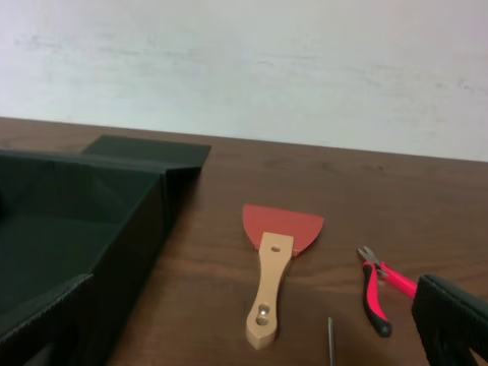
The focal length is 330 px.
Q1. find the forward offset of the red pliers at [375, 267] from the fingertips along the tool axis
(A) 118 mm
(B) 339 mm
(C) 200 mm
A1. C

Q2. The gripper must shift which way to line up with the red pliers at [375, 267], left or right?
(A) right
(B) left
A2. A

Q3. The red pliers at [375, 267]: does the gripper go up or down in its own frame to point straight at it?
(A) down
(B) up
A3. A

